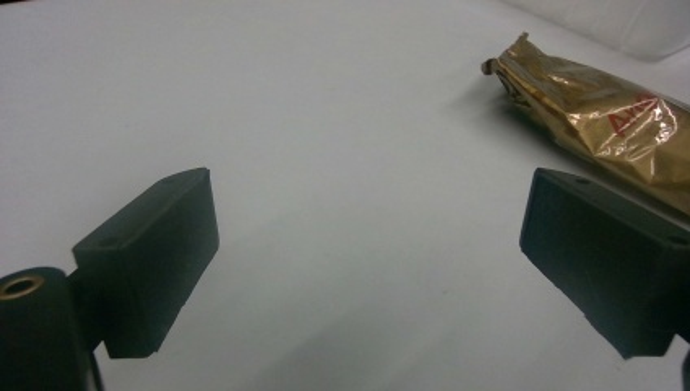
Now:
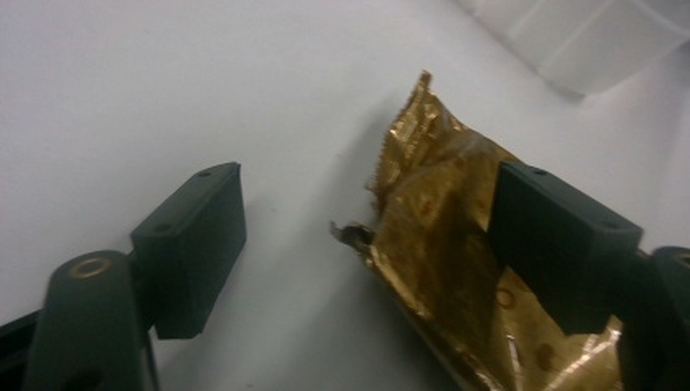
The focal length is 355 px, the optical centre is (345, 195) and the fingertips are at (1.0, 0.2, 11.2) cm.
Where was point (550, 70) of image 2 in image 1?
[630, 46]
